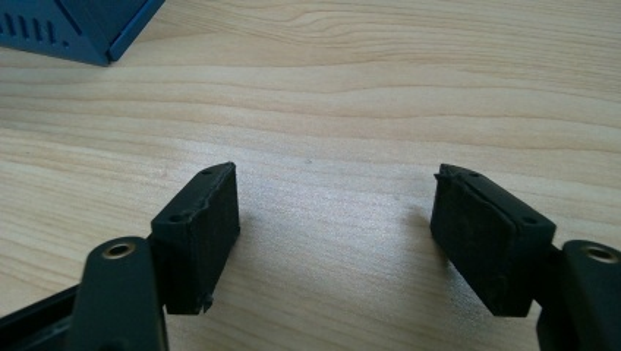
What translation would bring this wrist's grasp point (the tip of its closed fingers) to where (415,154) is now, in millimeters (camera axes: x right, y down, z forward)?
(31, -15, 9)

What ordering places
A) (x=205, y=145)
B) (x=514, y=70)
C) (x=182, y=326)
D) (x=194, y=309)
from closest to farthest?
(x=194, y=309)
(x=182, y=326)
(x=205, y=145)
(x=514, y=70)

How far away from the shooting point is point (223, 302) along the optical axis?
0.315 feet

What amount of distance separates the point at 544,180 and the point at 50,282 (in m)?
0.17

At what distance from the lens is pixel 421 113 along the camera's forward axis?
131mm

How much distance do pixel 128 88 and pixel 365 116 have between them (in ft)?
0.33

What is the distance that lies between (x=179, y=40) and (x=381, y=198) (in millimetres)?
119

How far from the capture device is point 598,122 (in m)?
0.13

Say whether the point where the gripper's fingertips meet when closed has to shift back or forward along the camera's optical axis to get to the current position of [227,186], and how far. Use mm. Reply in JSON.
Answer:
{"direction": "back", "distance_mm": 29}

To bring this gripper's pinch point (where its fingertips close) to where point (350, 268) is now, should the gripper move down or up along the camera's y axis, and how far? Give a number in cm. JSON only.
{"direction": "down", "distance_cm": 2.3}

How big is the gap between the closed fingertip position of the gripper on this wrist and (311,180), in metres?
0.01

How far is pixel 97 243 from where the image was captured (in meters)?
0.10

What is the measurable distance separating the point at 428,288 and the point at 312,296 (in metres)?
0.04

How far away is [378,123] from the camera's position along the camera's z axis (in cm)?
12.9

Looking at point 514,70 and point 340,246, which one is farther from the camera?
point 514,70

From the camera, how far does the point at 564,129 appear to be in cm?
12.9

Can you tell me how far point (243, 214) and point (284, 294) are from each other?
30 mm

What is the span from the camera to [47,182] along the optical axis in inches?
4.50

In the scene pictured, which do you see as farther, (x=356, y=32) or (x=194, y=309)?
(x=356, y=32)

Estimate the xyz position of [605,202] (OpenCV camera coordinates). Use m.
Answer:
(0.106, 0.010, 0.113)

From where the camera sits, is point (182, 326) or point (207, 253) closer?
point (207, 253)

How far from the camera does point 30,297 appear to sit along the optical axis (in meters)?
0.10

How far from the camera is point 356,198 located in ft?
0.37

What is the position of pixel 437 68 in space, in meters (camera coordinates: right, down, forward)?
(0.058, -0.049, 0.144)

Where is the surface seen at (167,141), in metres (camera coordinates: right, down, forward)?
(-0.055, -0.013, 0.123)

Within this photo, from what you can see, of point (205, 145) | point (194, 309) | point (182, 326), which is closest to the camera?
point (194, 309)
